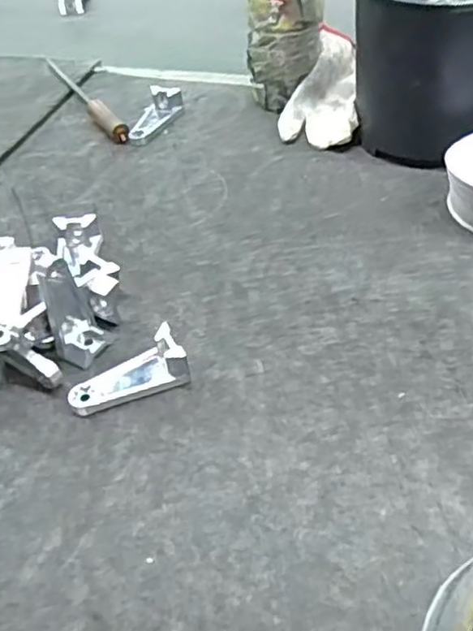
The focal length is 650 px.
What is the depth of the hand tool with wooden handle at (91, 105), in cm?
89.4
